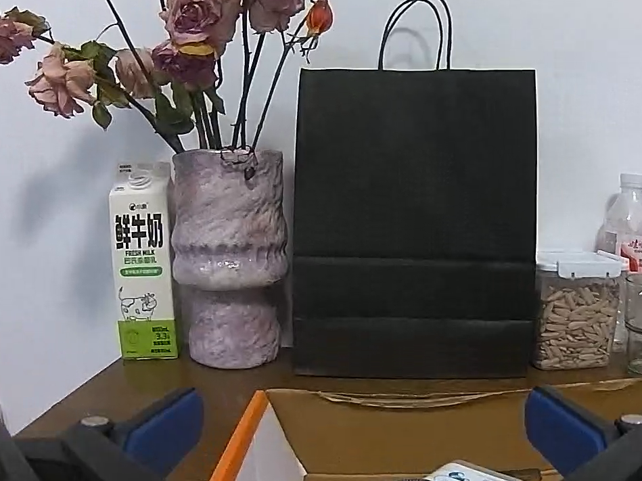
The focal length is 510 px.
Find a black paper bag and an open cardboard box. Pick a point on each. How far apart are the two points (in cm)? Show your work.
Black paper bag: pixel (414, 226), depth ≈ 51.4 cm
Open cardboard box: pixel (410, 422), depth ≈ 32.0 cm
Offset across the image ≈ 14.4 cm
Depth offset = 51.4 − 32.0 = 19.4 cm
Distance = √(offset across the image² + depth offset²) = √(14.4² + 19.4²) = 24.2 cm
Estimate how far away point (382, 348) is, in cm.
52.6
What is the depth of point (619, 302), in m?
0.520
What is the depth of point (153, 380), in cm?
50.3
